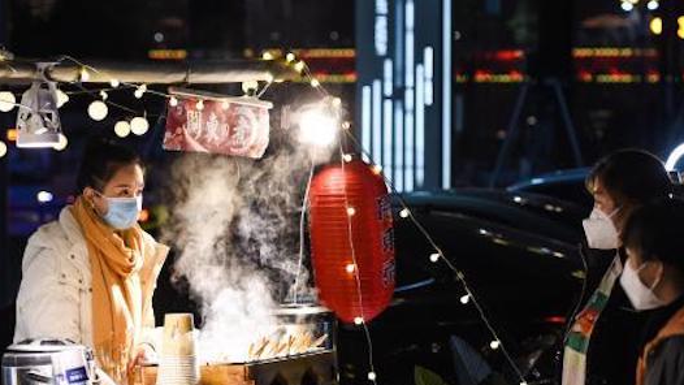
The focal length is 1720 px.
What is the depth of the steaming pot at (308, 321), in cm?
766.0
